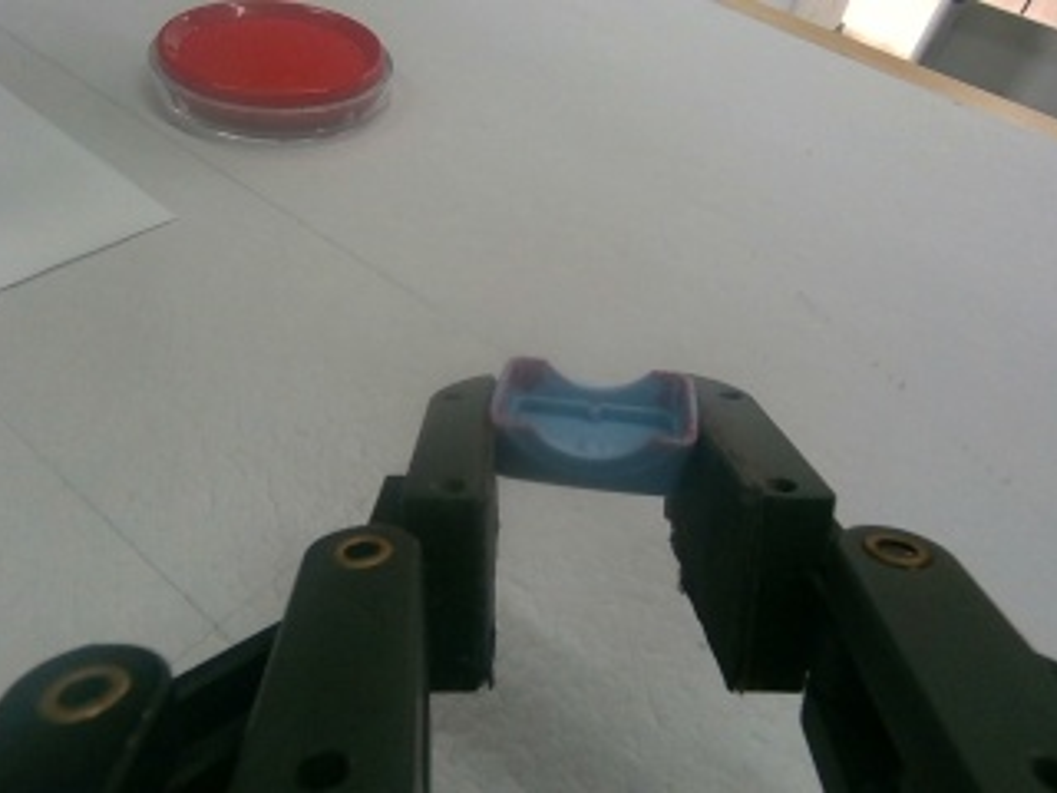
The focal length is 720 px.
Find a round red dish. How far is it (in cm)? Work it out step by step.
Location: (272, 71)
Opposite edges: (153, 67), (388, 67)
Size in pixels = 388 - 153 = 235 px
Physical size ≈ 7.5 cm
Distance from the camera = focal length * physical size / size in pixels = 720 * 7.5 / 235 = 23.0 cm
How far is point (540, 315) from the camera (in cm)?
19.5
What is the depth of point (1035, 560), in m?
0.166
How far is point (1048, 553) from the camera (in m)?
0.168
